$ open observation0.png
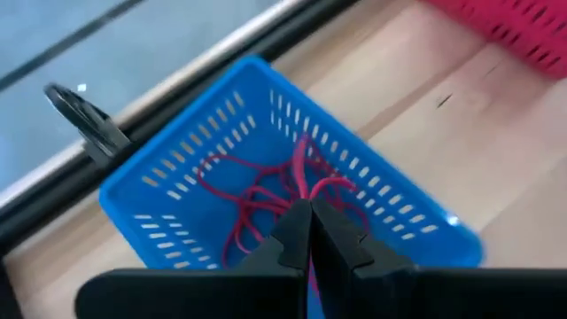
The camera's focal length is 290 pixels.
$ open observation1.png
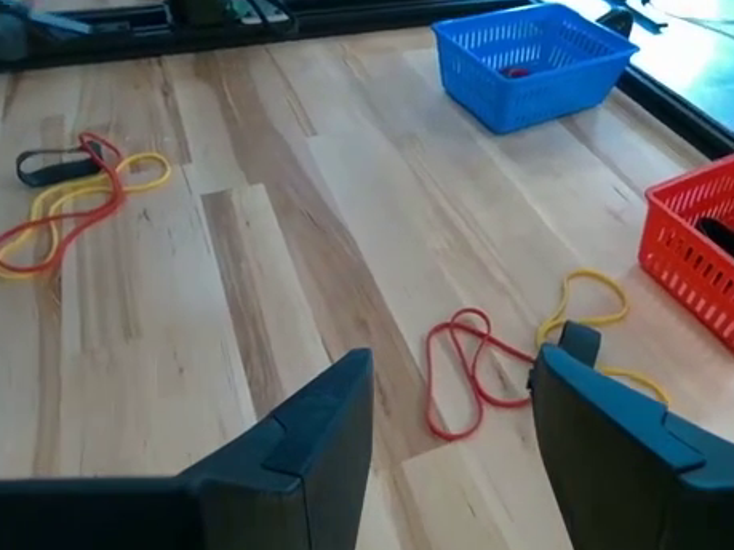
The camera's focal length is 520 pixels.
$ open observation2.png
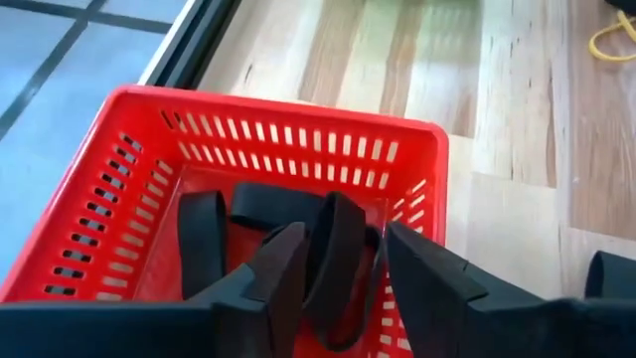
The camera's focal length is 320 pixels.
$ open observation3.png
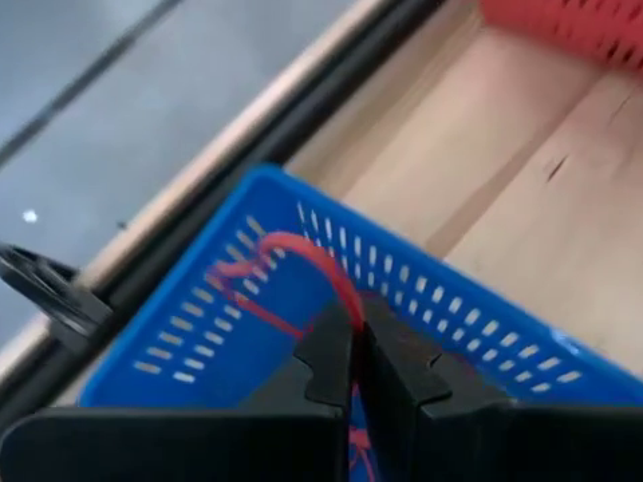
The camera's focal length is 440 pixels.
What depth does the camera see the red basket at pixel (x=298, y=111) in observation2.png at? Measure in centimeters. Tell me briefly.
About 13.7 centimeters.
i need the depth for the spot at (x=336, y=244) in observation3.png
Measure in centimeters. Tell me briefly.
17.4 centimeters from the camera.
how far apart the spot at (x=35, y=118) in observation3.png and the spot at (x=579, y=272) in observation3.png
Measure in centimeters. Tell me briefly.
Somewhere around 174.6 centimeters.
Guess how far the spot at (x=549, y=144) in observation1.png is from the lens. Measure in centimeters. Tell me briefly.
I'd estimate 42.9 centimeters.
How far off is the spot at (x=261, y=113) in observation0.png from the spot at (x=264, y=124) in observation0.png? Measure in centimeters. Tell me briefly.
1.0 centimeters or so.
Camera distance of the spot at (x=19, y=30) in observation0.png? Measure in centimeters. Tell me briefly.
I'd estimate 130.8 centimeters.
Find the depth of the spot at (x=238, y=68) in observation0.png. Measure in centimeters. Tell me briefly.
The camera is 15.6 centimeters from the spot at (x=238, y=68) in observation0.png.
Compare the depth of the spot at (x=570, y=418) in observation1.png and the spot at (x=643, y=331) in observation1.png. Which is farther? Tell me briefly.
I think the spot at (x=643, y=331) in observation1.png.
